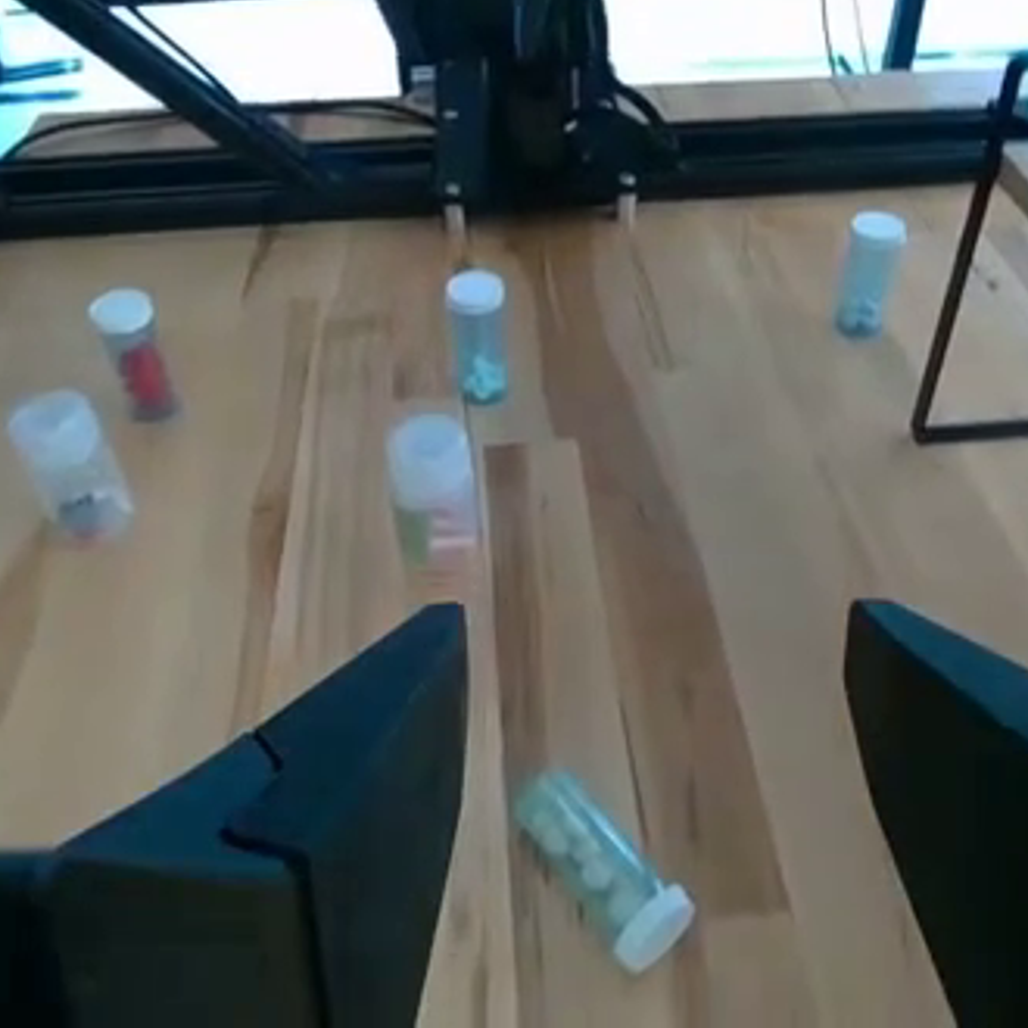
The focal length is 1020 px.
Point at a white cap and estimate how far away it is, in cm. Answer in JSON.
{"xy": [665, 917], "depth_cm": 29.5}
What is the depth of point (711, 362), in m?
0.518
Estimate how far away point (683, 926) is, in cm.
30.4
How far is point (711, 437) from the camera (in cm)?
47.8
